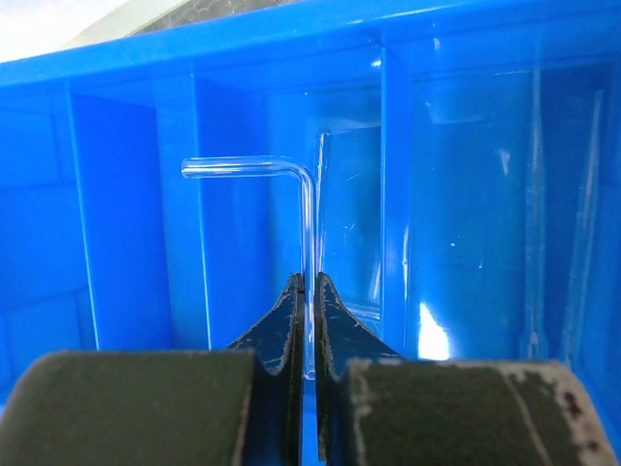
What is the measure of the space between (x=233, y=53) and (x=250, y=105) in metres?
0.062

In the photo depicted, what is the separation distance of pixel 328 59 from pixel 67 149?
20.9 centimetres

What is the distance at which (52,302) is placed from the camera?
0.849 feet

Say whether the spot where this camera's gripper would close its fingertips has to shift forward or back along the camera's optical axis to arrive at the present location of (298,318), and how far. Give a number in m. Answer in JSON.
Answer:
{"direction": "back", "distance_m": 0.050}

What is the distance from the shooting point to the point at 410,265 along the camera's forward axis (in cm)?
19.6

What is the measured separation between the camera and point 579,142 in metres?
0.159

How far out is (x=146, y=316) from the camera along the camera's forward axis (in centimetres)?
24.3

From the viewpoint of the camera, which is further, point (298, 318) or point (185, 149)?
point (185, 149)

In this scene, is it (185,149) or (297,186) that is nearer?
(297,186)

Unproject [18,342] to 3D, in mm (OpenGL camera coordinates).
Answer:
(-192, -70, -243)

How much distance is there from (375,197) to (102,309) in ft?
0.543

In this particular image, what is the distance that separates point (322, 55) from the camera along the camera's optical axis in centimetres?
14.0

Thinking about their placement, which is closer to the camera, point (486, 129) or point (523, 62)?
point (523, 62)

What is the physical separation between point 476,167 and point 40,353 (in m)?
0.294

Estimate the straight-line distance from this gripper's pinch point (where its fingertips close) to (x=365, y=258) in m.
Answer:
0.064

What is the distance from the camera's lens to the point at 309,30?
0.383ft

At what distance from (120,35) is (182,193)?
0.411 feet

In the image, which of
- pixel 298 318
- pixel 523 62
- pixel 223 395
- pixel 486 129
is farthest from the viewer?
pixel 486 129

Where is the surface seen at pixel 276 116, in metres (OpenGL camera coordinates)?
(-0.022, 0.065, -0.210)

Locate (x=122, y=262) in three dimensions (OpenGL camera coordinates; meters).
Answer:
(-0.116, -0.017, -0.226)

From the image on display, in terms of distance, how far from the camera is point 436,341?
0.647 ft

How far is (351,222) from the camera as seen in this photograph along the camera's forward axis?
0.206 meters

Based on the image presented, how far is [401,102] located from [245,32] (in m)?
0.066

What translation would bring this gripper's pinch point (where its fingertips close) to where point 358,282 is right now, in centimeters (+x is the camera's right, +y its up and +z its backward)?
(2.5, -0.7, -6.0)

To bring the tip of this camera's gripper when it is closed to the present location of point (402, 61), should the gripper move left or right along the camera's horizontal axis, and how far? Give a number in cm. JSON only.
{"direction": "right", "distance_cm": 3.5}

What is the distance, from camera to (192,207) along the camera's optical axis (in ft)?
0.805

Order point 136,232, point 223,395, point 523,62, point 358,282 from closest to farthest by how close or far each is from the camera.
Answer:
point 223,395
point 523,62
point 358,282
point 136,232
